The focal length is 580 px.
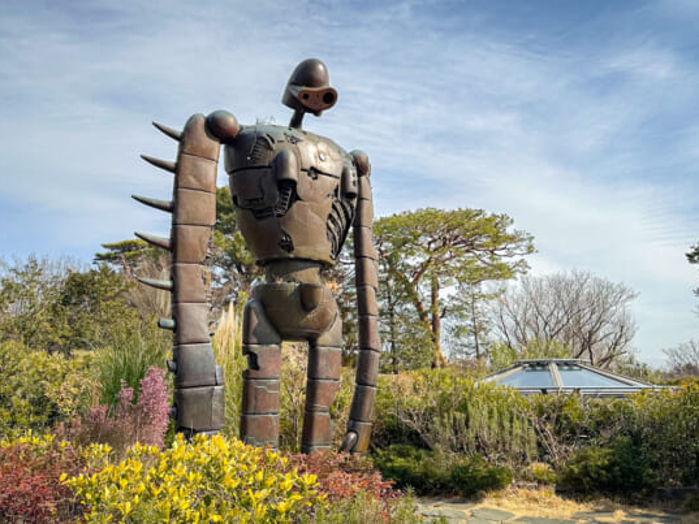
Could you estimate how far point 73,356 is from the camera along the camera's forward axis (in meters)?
10.0

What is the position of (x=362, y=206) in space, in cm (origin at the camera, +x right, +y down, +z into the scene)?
(10, -45, 469)

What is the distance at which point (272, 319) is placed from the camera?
398 cm

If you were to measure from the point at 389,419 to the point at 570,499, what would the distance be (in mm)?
2043

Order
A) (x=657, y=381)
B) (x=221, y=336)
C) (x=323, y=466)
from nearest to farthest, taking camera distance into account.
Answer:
(x=323, y=466) < (x=221, y=336) < (x=657, y=381)

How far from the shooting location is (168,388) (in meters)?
5.93

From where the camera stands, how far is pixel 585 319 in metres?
21.1

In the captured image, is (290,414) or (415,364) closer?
(290,414)

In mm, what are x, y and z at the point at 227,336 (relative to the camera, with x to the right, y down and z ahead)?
(-1332, 807, 6308)

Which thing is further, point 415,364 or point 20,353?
point 415,364

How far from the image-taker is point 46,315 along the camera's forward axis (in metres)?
11.5

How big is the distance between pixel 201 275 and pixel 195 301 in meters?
0.18

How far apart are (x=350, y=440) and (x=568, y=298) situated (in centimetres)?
1869

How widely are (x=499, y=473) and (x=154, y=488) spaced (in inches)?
134

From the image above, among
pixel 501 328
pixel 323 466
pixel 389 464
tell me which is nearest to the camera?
pixel 323 466

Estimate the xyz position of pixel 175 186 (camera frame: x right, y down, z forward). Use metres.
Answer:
(-1.10, -0.47, 3.63)

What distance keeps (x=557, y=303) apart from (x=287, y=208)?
759 inches

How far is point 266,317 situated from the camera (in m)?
3.98

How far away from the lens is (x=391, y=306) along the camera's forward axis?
64.4 ft

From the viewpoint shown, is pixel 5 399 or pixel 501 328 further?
pixel 501 328

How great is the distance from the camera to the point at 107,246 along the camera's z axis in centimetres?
2834

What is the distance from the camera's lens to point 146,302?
18.8 m

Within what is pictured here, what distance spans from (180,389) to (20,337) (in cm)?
929
